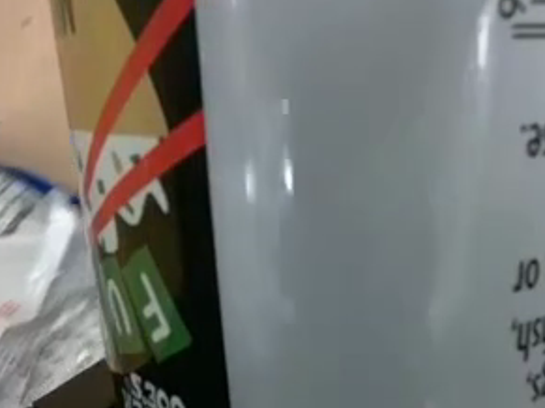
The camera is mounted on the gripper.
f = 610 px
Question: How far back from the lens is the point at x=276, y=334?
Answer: about 5.2 centimeters

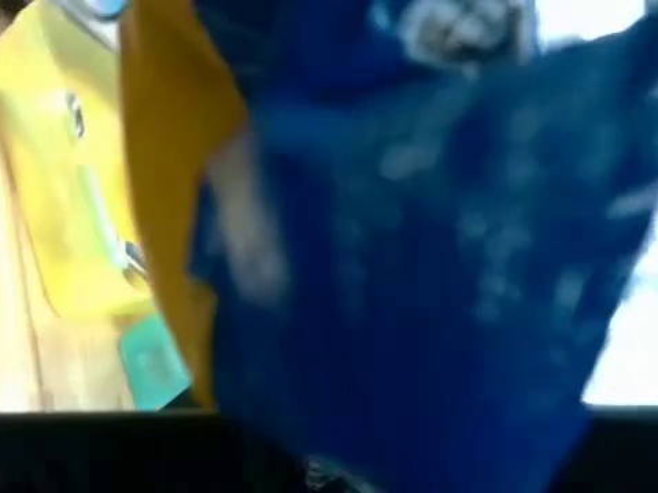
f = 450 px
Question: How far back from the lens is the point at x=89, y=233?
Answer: about 28.7 centimeters

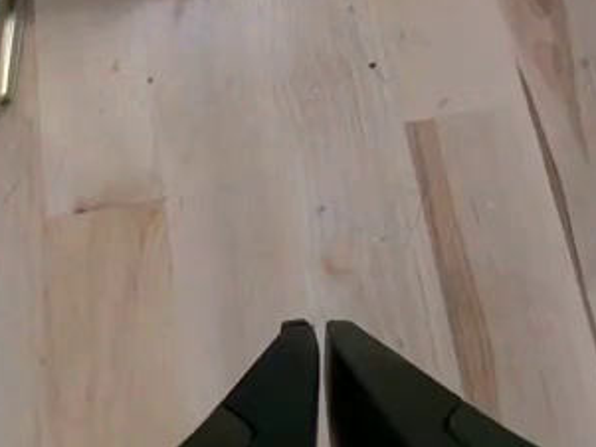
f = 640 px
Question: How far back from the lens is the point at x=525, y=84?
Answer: about 23.3 centimeters

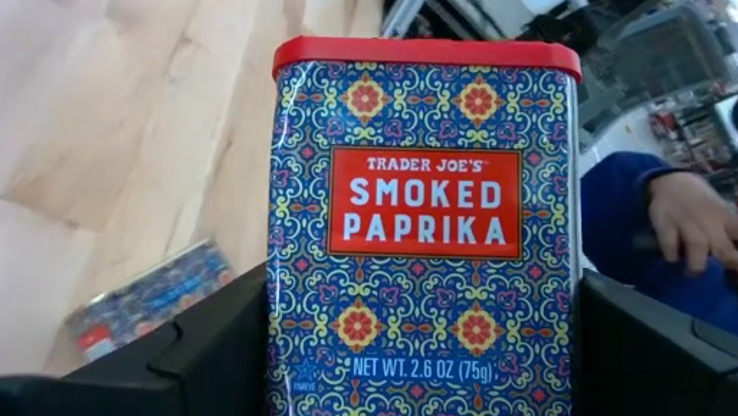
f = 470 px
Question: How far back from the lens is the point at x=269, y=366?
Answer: about 8.3 centimeters

